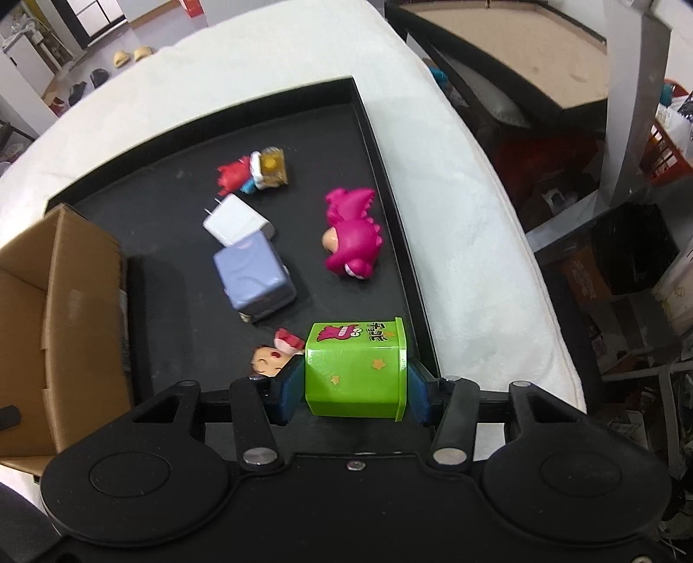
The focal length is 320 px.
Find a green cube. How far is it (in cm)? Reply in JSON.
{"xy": [354, 362], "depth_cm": 12.7}
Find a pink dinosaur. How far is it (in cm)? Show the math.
Position in the image: (352, 239)
Endpoints: (324, 233), (377, 233)
Apparent size = 377 - 324 = 53 px
Physical size: about 3.6 cm
Distance = focal length * physical size / apparent size = 320 * 3.6 / 53 = 21.7 cm
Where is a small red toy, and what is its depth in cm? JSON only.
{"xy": [237, 173], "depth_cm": 24.3}
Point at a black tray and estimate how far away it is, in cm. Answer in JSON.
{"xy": [150, 196], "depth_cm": 27.5}
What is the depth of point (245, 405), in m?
0.08
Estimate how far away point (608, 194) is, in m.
0.37
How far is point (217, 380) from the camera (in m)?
0.22
